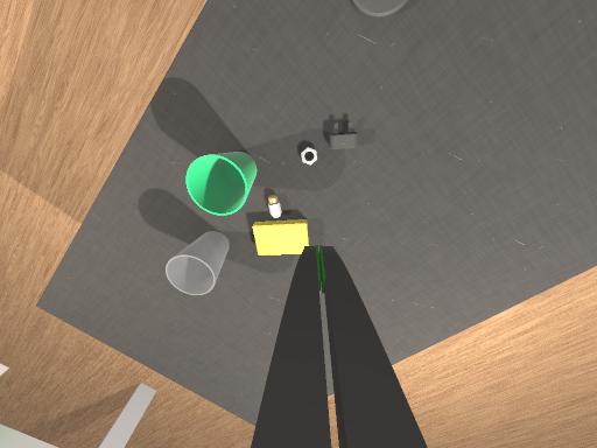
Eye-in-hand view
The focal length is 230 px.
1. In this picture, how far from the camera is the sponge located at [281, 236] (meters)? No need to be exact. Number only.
0.45
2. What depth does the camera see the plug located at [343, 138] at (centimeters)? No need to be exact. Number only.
36
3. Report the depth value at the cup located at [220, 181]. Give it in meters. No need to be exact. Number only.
0.40
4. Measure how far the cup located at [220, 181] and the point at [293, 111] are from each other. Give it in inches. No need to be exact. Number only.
7
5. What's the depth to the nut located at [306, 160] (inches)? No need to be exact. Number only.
16
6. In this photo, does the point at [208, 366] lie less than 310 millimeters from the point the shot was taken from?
no
